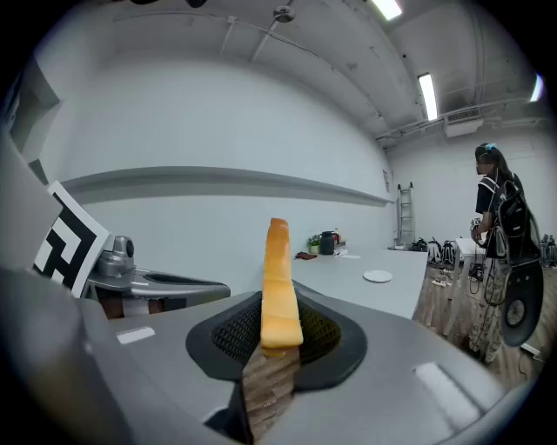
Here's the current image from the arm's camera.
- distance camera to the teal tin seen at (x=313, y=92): Teal tin not found.
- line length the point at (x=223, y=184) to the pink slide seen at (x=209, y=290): No pink slide visible.
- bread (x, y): (x=278, y=286)
